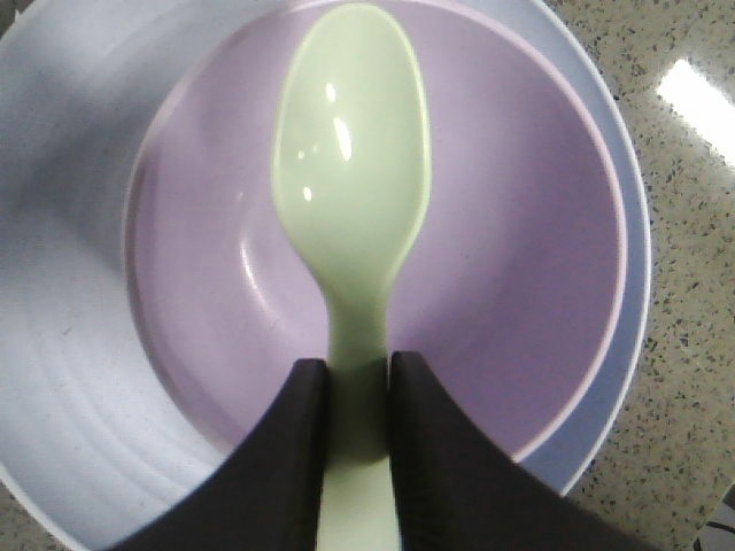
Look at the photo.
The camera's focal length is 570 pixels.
* **pixel [224, 434] depth:** 144 mm
* **more remote of pixel [598, 289] and pixel [699, 308]:** Pixel [699, 308]
* **dist pixel [40, 311] to pixel [453, 101]:** 145 mm
